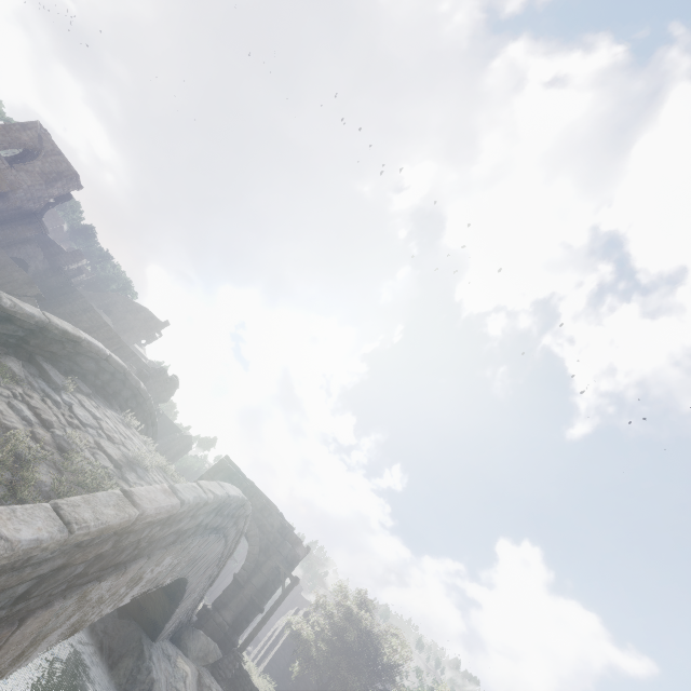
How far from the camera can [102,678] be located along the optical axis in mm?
7875

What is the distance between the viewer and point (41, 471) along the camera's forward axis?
3645 mm

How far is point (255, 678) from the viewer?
22.8 meters

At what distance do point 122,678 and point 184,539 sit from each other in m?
6.41

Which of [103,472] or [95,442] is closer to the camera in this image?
[103,472]

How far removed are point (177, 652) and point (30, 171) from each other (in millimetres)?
38279

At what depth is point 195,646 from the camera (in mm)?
12258

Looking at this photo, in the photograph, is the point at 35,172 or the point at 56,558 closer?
the point at 56,558

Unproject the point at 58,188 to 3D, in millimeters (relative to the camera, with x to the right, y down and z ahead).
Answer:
(-26291, -14408, 31688)

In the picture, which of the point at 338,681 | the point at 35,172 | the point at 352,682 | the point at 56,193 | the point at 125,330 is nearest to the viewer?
the point at 352,682

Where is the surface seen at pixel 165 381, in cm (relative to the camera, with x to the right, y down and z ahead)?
(-1519, 306, 2920)

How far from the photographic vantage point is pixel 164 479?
6.04 metres

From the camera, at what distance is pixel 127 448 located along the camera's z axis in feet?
18.4

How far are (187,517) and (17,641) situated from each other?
1.74 metres

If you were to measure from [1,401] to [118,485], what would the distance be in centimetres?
166

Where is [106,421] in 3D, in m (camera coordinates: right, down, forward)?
(-4.03, 1.28, 5.83)

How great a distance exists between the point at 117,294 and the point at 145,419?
242 feet

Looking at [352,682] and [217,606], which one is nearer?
[217,606]

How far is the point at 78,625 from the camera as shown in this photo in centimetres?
380

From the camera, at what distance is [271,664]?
28.3m

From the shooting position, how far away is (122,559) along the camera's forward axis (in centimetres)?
367

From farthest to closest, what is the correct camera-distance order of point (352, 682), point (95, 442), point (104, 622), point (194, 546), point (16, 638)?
1. point (352, 682)
2. point (104, 622)
3. point (194, 546)
4. point (95, 442)
5. point (16, 638)

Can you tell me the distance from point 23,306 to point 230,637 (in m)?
18.3
